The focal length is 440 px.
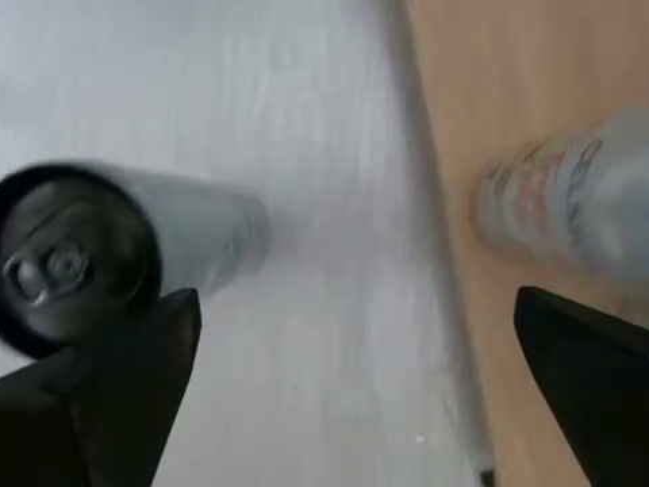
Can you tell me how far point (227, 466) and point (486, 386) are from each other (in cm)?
16.9

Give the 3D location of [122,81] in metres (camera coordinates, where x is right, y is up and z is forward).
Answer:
(-0.123, 0.098, 0.264)

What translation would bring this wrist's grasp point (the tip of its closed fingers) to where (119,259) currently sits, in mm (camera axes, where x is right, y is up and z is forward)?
(-62, 14, 5)

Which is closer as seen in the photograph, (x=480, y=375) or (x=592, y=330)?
(x=592, y=330)

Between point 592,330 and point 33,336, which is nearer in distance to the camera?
point 592,330

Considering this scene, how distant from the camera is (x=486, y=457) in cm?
27.1

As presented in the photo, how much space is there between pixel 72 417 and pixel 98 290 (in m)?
0.06

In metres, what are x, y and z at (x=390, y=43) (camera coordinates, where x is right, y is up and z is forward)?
(0.038, 0.116, 0.255)

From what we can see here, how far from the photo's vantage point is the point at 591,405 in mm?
84

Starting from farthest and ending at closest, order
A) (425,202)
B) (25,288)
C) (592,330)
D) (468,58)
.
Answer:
(425,202), (468,58), (25,288), (592,330)

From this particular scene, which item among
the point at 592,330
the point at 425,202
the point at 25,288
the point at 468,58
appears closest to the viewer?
the point at 592,330

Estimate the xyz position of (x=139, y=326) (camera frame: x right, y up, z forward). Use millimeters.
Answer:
(-35, -16, 83)

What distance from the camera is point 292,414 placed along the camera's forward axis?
10.83 inches

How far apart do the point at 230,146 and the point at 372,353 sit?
15.2 cm

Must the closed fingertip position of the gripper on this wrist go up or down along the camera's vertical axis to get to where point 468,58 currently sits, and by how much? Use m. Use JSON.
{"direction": "up", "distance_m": 0.107}

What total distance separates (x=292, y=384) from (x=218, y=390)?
0.05 m

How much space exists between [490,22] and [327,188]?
11.9 cm

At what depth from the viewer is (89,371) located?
6.5cm

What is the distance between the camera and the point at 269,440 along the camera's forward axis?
27.7cm

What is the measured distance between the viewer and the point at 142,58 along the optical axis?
0.26 meters

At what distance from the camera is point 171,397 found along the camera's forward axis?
0.09 meters

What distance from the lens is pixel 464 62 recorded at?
211 millimetres

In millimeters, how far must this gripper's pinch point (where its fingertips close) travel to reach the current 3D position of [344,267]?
158

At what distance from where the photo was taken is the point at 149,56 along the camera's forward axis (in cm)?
26.2

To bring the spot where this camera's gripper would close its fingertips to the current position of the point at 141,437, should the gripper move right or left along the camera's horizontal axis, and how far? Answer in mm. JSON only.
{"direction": "left", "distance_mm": 41}

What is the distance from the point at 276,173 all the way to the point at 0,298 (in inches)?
6.68

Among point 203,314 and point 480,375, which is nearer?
point 480,375
